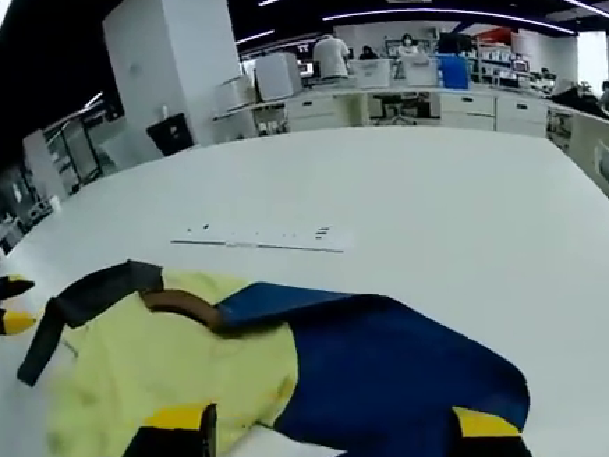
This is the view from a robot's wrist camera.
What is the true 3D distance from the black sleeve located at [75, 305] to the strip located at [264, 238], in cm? About 32.0 cm, straight-line.
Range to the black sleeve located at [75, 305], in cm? It's 34.3 cm away.
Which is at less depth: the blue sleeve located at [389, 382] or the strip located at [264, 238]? The blue sleeve, it seems.
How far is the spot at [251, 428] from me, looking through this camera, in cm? Roughly 17.2 cm from the viewpoint.
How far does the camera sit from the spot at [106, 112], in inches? Approximately 110.1 in.
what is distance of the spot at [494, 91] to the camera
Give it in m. Depth: 1.708 m.
